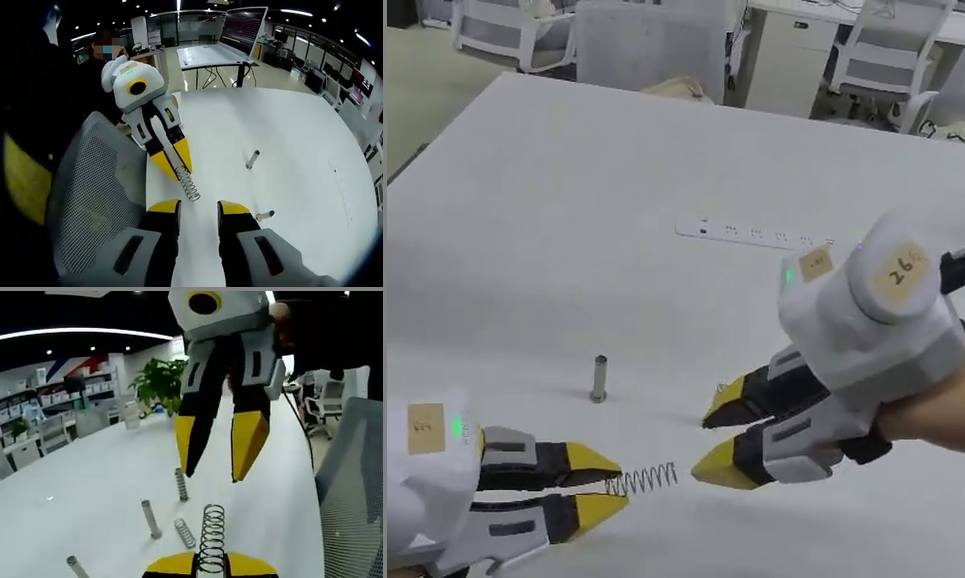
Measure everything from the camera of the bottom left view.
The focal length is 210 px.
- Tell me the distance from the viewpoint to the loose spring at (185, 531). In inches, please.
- Approx. 10.0 in
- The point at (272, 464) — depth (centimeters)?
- Approx. 41.9 cm
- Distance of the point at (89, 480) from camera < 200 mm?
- No
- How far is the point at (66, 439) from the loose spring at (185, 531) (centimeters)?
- Approx. 320.9 cm
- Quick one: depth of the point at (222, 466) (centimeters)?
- Approx. 45.4 cm
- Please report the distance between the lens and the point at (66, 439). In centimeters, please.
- Approx. 279.2 cm
